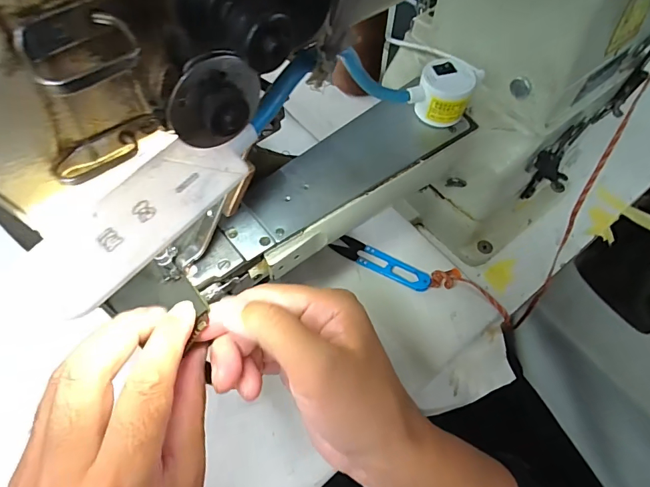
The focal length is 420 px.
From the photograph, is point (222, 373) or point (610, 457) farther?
point (610, 457)

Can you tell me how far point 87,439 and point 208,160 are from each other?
125mm

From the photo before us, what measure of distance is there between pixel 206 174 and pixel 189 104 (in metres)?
0.03

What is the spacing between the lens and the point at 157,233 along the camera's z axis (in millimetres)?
133

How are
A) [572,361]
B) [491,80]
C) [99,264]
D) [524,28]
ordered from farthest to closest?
[572,361] > [491,80] > [524,28] > [99,264]

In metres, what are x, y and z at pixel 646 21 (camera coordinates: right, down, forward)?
(0.222, -0.153, 0.286)

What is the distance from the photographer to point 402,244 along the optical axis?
0.41 m

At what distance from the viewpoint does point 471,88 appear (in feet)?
0.90

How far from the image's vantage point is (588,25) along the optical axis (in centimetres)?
24.4

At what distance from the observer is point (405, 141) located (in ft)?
0.97

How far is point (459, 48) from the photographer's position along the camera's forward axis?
1.025 feet

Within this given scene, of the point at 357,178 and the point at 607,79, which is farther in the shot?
the point at 607,79

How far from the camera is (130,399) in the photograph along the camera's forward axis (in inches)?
7.08

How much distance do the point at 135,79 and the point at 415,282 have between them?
12.24 inches

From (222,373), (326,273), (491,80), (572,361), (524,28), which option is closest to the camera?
(222,373)

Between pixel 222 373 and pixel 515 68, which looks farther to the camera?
pixel 515 68

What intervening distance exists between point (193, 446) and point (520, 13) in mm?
317

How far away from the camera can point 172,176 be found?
13.4 cm

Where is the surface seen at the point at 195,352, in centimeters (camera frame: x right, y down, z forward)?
(-7.2, 6.1, 23.3)

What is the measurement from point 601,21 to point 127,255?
290mm

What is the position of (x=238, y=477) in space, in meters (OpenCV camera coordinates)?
(-0.065, 0.175, 0.312)

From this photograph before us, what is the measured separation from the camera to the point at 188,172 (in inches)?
5.38

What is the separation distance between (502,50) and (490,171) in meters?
0.09
